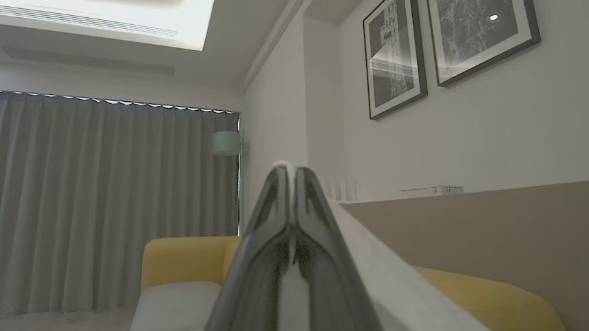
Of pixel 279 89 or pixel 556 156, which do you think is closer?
pixel 556 156

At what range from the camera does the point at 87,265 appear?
3.24m

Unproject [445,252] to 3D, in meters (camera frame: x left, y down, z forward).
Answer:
(-0.462, 0.265, 1.043)

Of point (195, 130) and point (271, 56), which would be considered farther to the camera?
point (195, 130)

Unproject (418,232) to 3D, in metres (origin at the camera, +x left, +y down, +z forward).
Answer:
(-0.418, 0.228, 1.155)

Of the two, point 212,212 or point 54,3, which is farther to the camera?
point 212,212

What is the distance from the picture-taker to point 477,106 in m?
1.24

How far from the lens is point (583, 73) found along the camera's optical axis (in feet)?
2.96

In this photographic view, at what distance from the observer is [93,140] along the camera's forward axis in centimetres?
345.3

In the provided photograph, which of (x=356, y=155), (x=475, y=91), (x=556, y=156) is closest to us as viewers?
(x=556, y=156)

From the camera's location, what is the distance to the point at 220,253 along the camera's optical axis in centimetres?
278.1

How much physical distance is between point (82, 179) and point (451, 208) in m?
3.52

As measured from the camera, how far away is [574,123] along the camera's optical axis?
3.046ft

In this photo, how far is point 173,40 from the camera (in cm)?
298.2

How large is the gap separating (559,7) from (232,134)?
110.79 inches

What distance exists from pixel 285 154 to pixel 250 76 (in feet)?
4.85

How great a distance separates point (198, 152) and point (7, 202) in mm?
1871

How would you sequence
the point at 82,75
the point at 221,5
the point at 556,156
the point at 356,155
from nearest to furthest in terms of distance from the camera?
the point at 556,156 → the point at 356,155 → the point at 221,5 → the point at 82,75

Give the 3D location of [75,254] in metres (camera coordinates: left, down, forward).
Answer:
(2.131, 0.865, 3.218)

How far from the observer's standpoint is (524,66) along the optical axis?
41.92 inches

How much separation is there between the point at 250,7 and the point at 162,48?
3.519ft

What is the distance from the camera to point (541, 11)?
1.01 m

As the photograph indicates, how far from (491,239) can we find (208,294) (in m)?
1.76
